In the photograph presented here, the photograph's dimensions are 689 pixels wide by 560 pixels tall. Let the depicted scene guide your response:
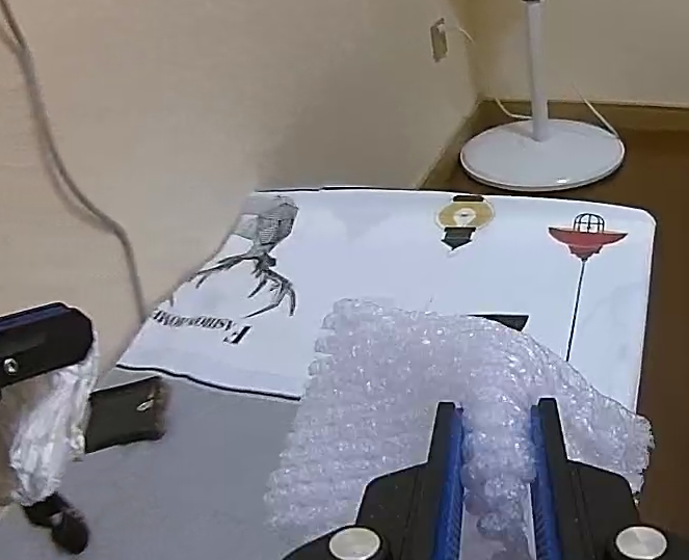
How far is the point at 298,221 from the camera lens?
748mm

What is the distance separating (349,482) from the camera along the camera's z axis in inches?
5.59

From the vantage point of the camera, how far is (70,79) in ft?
1.737

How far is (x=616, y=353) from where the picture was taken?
0.461 meters

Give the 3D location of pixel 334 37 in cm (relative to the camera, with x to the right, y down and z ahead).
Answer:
(-2.8, -37.9, 96.2)

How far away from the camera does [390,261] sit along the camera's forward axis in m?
0.649

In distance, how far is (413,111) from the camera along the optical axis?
1292 millimetres

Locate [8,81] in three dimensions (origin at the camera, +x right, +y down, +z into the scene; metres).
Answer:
(-0.292, -0.159, 0.468)

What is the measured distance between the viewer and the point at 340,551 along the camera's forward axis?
7.8cm

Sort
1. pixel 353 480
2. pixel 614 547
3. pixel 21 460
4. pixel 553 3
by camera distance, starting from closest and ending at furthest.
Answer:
pixel 614 547, pixel 353 480, pixel 21 460, pixel 553 3

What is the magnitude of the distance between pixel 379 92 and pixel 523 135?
514 millimetres

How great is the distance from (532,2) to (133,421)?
3.937 ft

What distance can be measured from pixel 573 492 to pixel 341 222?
0.646 m

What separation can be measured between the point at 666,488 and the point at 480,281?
0.431m

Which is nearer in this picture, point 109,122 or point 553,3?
point 109,122

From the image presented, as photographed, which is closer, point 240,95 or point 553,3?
point 240,95

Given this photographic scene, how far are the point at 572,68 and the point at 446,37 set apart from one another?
14.34 inches

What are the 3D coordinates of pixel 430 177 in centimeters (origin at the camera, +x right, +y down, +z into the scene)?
(18.8, -22.8, 139.9)

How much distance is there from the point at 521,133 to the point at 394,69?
0.475 meters

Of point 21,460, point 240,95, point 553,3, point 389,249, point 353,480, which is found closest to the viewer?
point 353,480

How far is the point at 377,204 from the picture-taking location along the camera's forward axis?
73.3 centimetres

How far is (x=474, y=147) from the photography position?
5.003ft

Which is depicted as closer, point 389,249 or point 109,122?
point 109,122
